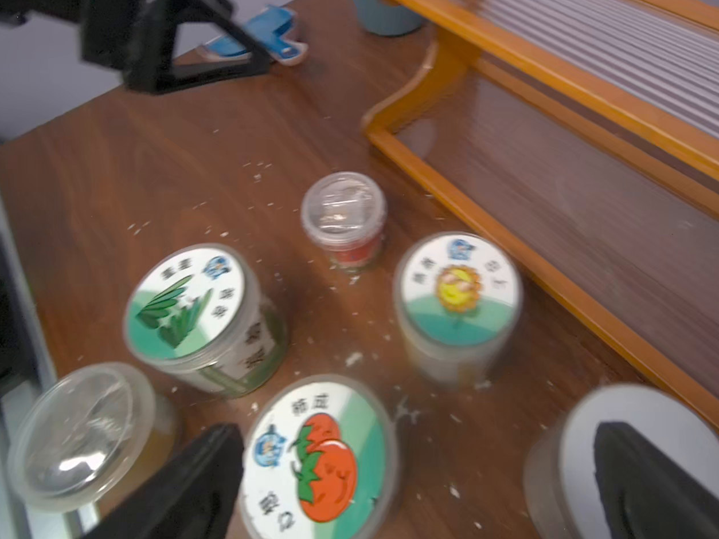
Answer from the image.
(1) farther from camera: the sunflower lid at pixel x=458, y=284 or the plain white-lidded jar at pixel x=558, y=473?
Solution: The sunflower lid
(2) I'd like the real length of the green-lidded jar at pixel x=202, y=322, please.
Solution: 11.9 cm
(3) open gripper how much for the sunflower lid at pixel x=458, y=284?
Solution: 8.1 cm
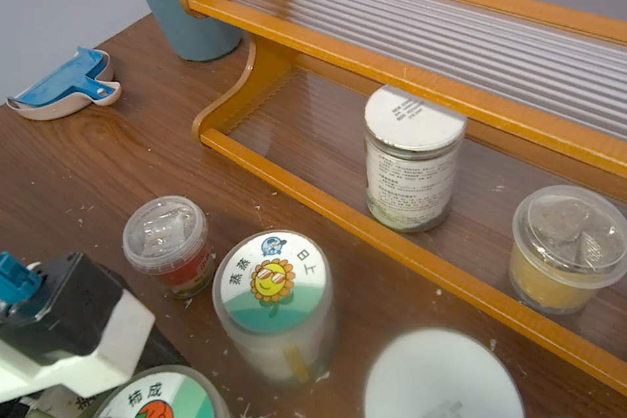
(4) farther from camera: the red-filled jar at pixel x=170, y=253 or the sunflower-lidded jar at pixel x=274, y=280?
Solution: The red-filled jar
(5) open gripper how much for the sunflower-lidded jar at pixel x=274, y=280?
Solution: 8.1 cm
